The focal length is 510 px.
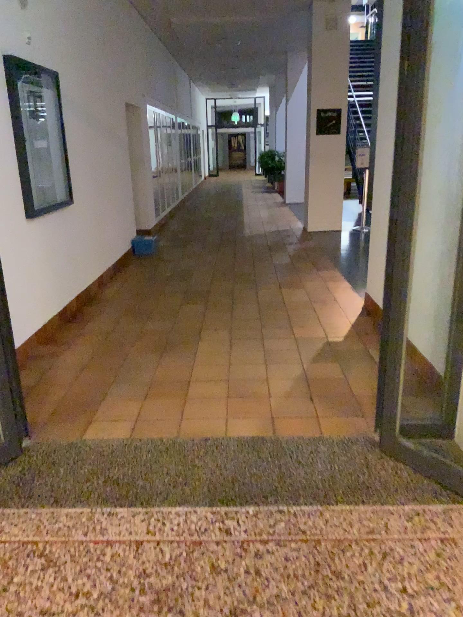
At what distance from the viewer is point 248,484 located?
2.27 meters

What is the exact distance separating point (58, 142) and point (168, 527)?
11.7 feet

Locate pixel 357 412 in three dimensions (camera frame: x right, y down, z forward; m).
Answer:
(0.70, 0.61, 2.83)

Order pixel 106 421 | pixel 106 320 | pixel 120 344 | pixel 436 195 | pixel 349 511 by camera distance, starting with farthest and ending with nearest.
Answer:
pixel 106 320, pixel 120 344, pixel 436 195, pixel 106 421, pixel 349 511

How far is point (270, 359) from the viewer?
3561 mm

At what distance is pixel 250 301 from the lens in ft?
15.9

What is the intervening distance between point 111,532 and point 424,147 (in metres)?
2.64

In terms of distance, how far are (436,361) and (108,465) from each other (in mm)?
2061

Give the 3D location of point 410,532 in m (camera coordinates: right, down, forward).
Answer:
(0.69, 0.89, 1.97)

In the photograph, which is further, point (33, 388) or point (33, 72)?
point (33, 72)

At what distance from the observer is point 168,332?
4.12 m

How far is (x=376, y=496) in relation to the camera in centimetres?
217

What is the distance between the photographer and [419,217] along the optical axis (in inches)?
126

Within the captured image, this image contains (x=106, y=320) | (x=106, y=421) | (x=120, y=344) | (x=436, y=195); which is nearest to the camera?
(x=106, y=421)

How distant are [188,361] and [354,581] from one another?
202 centimetres

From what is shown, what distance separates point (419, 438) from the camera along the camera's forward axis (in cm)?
248

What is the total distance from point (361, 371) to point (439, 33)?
2.02 meters

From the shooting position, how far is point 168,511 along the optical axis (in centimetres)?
213

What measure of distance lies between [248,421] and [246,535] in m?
0.82

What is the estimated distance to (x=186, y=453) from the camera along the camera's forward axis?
2494 millimetres

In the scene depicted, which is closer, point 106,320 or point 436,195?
point 436,195

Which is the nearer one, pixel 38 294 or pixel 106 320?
pixel 38 294

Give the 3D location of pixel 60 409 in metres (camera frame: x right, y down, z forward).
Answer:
(-0.98, 0.62, 2.95)
